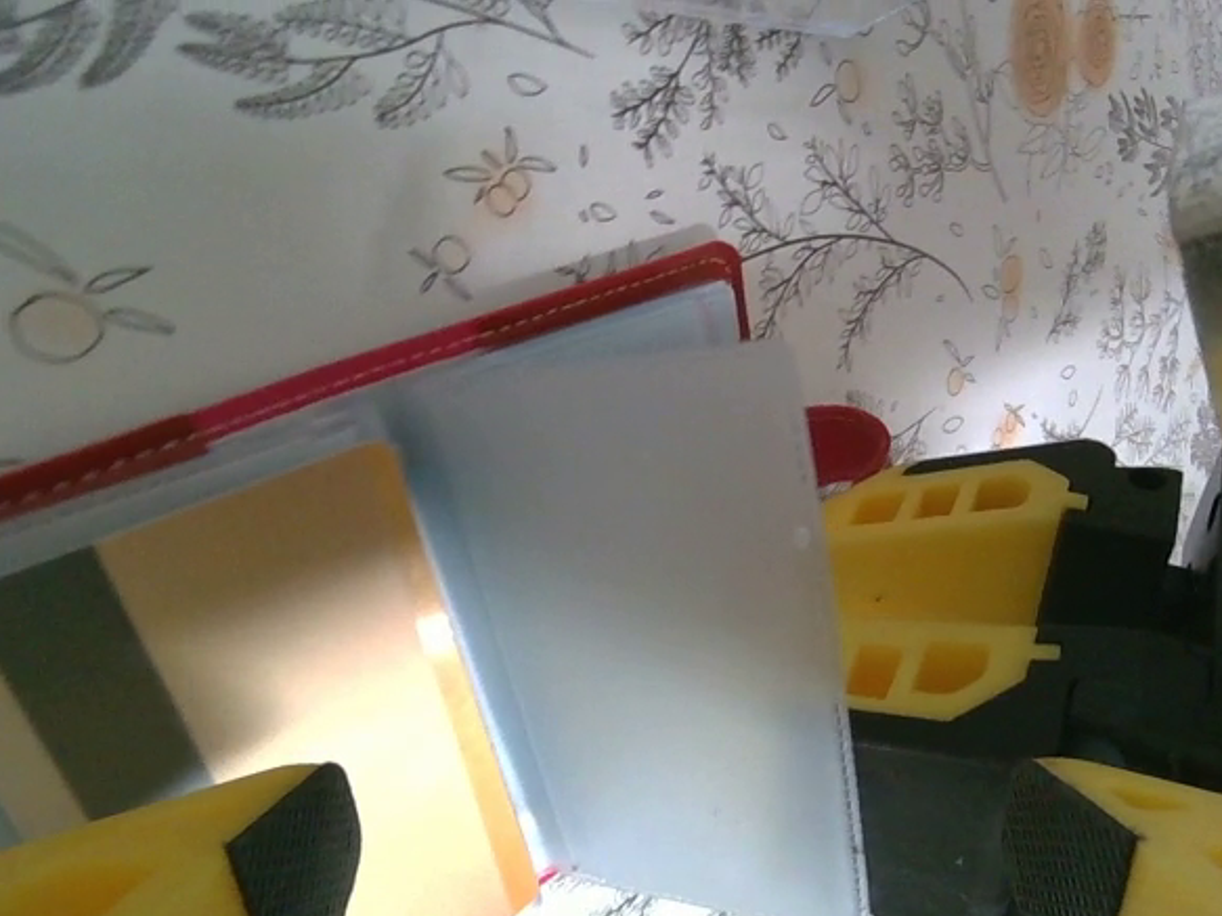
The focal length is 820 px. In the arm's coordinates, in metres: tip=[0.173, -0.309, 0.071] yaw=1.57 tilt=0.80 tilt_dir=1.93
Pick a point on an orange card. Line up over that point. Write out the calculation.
Orange card: at (260, 625)
Where the gripper would land: (474, 685)
Offset right in the image ≈ -0.029 m
Offset up in the image ≈ 0.017 m
Image right, in the arm's axes = (cos(yaw), sin(yaw)) = (cos(1.57), sin(1.57)) = (0.001, 1.000)
Image up, in the arm's axes = (-sin(yaw), cos(yaw)) = (-1.000, 0.001)
Move = offset right · image right + offset up · image up = -0.029 · (0.001, 1.000) + 0.017 · (-1.000, 0.001) = (-0.017, -0.029) m
Target = tip + move = (0.173, -0.309) + (-0.017, -0.029) = (0.156, -0.338) m
Distance to move = √((-0.017)² + (-0.029)²) = 0.034 m
Lined up before the move (within 0.02 m)? 0.034 ≥ 0.02, so no
